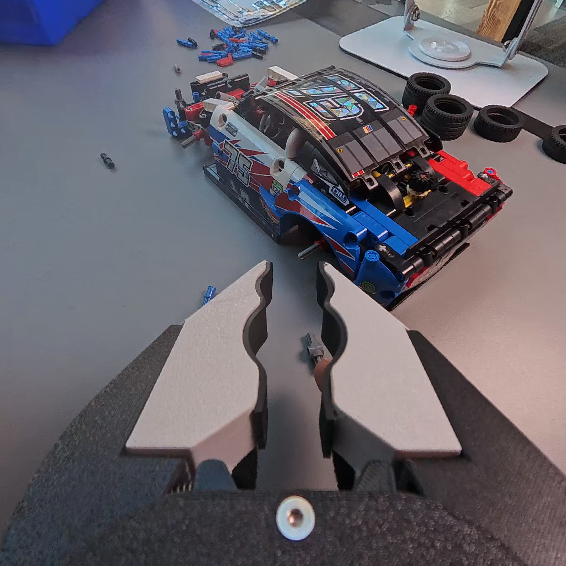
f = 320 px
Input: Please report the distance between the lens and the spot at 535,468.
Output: About 57 mm.
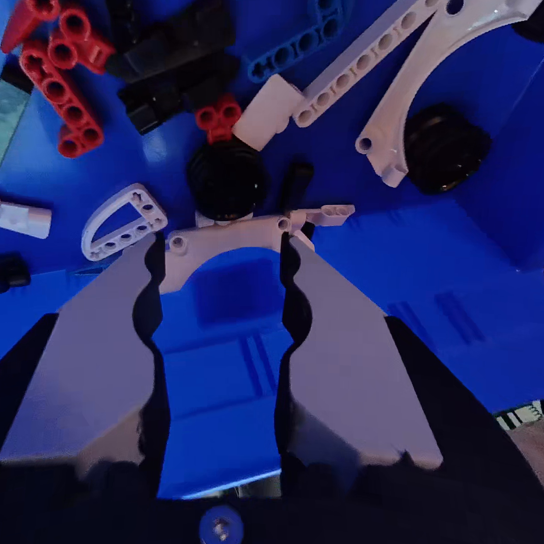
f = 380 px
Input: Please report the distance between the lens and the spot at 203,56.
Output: About 111 mm.
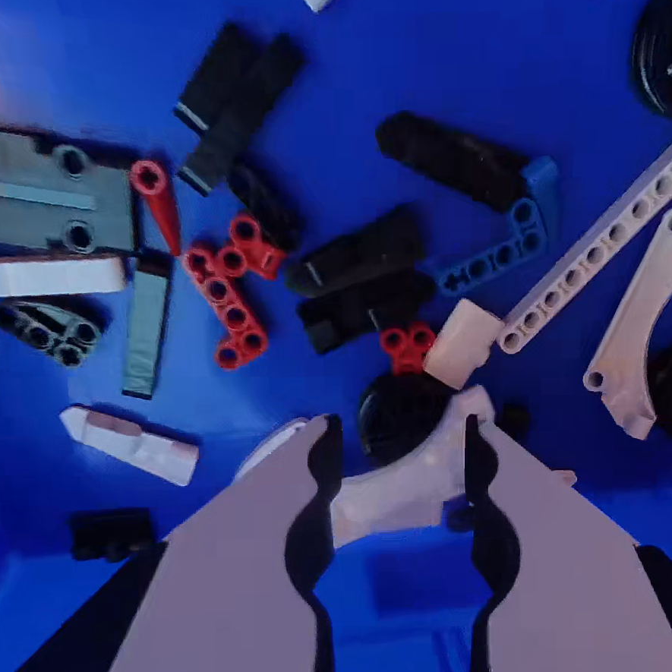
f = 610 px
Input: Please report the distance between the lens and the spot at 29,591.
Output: About 184 mm.
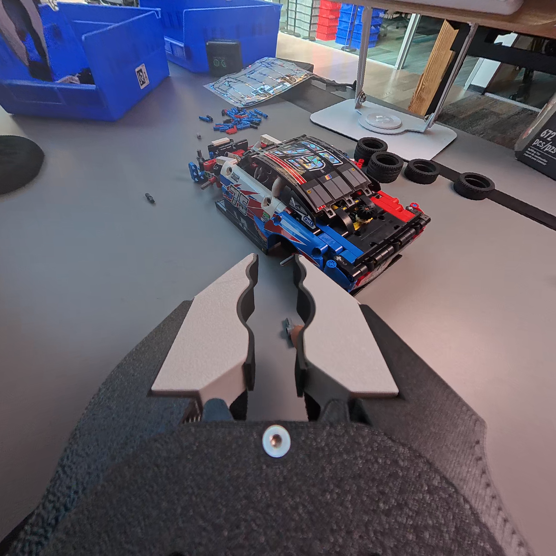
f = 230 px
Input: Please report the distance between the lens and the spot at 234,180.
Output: About 237 mm.
